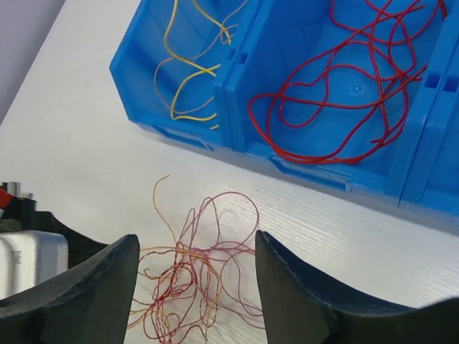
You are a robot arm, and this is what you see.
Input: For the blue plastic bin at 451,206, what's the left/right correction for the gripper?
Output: right by 18.2 centimeters
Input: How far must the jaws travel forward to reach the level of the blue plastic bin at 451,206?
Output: 6.6 centimeters
